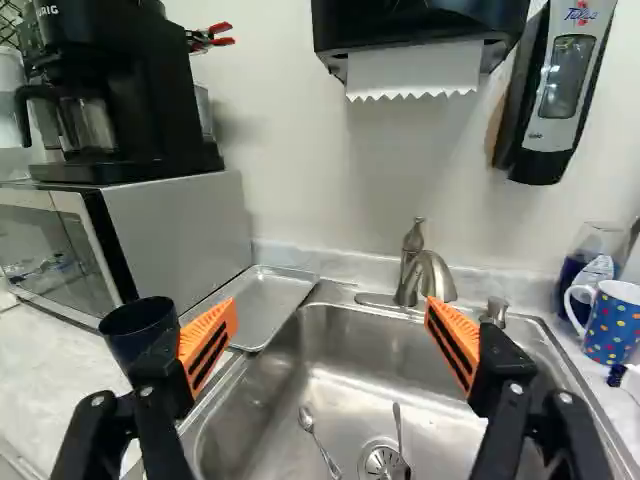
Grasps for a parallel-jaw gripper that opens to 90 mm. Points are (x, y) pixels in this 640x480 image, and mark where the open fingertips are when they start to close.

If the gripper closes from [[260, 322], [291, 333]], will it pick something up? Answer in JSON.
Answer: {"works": true}

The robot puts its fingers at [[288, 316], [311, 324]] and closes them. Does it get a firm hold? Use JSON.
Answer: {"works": false, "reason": "off_balance"}

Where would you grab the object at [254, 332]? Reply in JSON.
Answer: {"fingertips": [[257, 324], [285, 333]]}

